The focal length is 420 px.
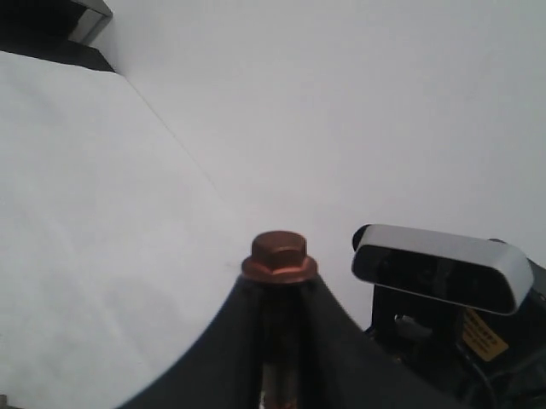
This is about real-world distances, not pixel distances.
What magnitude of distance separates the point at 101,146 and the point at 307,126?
0.30 m

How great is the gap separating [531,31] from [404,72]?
0.16 meters

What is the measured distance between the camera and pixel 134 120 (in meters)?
0.70

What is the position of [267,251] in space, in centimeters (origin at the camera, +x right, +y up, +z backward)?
(-0.2, -1.6, -10.5)

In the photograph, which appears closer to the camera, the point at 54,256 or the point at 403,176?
the point at 54,256

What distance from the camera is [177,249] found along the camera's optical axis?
1.837 ft

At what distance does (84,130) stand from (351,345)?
0.58 meters

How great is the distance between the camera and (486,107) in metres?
0.57

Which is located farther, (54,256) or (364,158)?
(364,158)

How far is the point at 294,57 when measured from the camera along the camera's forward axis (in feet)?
2.14

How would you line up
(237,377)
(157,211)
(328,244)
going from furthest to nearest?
(328,244) > (157,211) > (237,377)

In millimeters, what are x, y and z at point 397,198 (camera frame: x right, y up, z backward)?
(185, -18, -628)

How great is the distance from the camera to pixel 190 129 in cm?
74.3

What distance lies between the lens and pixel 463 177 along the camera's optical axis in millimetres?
594

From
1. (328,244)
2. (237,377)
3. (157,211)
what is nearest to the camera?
(237,377)

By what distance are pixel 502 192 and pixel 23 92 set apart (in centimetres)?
63.8

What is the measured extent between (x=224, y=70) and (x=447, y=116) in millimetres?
354

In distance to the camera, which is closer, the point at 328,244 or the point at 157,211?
the point at 157,211

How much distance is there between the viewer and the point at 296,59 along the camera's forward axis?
0.65 metres

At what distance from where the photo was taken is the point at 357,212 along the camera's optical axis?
0.66 m

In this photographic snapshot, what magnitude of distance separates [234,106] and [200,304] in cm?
33.5

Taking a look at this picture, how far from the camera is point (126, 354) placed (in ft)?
1.30

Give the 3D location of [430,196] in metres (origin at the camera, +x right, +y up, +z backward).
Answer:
(0.226, -0.015, -0.611)
